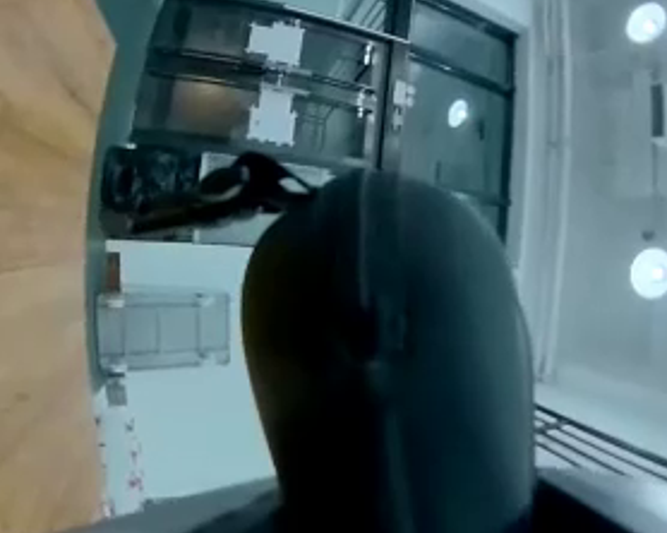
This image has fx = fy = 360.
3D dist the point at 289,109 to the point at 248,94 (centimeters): 42
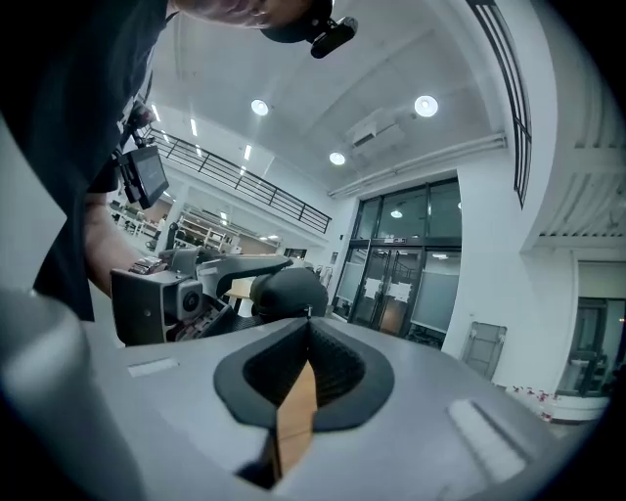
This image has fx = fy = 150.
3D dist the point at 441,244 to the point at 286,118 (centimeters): 571
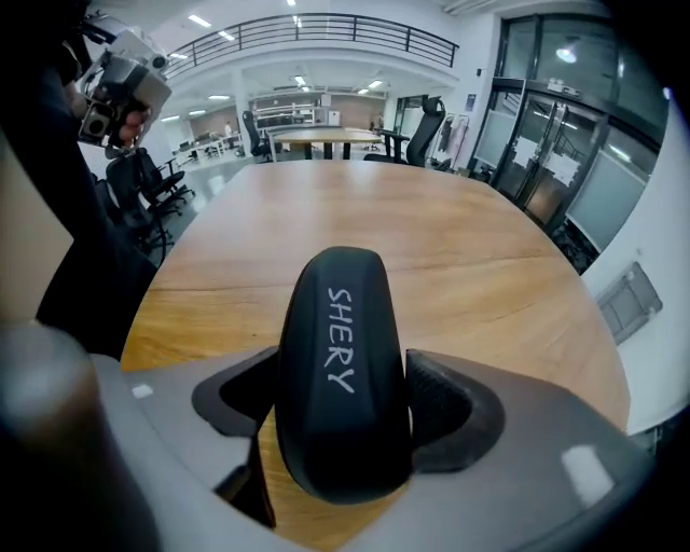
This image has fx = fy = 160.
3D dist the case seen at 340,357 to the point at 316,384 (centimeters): 2
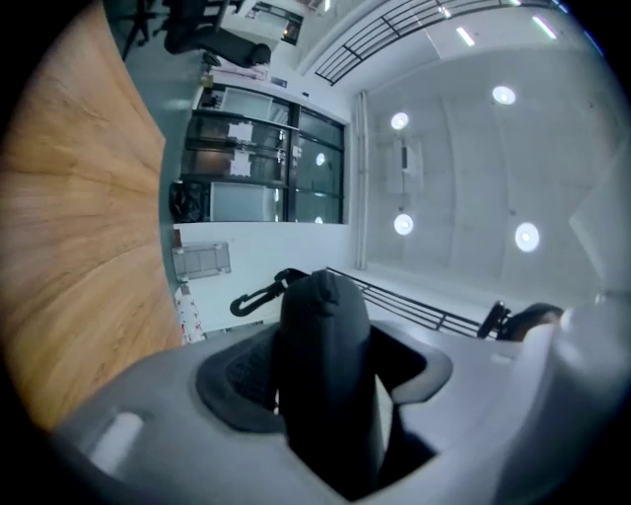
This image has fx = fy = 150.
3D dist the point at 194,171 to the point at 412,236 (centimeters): 545
